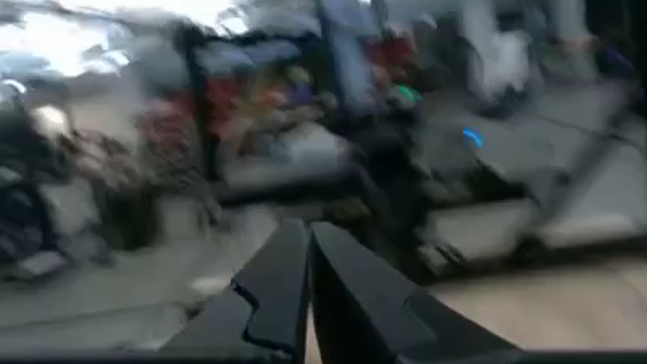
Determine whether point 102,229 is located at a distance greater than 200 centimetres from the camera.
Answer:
yes
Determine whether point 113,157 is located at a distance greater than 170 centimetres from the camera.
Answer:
yes
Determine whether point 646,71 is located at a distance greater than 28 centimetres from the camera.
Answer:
yes
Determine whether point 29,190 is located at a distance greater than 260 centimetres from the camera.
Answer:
yes
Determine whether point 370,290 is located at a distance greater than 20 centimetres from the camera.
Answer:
no
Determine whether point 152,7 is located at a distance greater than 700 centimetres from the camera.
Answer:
no
